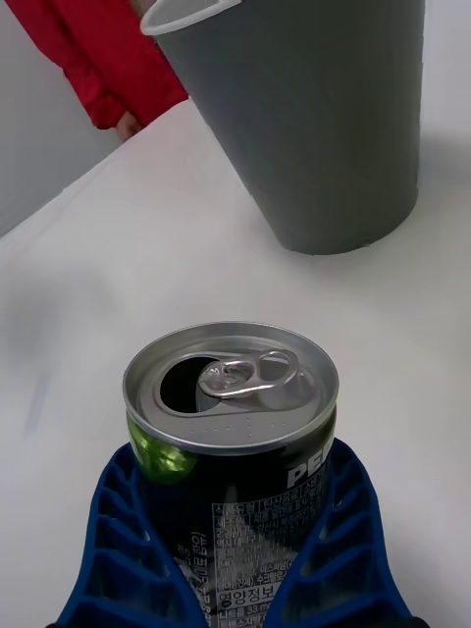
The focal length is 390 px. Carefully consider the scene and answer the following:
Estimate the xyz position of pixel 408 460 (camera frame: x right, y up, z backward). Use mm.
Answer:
(113, -92, -244)

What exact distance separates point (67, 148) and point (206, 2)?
91.7 centimetres

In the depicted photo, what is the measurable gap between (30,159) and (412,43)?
109.2 centimetres

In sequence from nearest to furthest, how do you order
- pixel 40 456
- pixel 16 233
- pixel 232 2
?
pixel 232 2
pixel 40 456
pixel 16 233

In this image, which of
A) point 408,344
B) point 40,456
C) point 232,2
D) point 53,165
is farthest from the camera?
point 53,165

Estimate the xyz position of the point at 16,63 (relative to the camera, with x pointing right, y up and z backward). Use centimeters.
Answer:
(-54.0, 63.7, -95.5)

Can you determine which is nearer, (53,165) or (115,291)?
(115,291)

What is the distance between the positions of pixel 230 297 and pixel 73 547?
0.845ft

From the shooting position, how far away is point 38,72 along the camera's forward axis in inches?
38.73

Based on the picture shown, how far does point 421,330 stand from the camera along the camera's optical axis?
29.4 centimetres

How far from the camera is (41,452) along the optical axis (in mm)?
372

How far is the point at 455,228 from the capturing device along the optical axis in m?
0.337

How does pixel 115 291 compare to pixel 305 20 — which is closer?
pixel 305 20

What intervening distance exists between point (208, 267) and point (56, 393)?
21.9cm

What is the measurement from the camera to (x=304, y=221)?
35.4 cm

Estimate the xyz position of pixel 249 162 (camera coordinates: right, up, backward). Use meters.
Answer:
(0.015, 0.127, -0.316)

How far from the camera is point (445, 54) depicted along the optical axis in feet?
1.672

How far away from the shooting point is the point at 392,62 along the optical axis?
9.99 inches

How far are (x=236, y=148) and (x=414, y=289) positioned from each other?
0.611 ft

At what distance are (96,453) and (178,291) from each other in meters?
0.192

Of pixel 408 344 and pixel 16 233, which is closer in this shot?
pixel 408 344

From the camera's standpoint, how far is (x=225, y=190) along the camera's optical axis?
545mm

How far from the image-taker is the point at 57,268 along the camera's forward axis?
1.976 feet
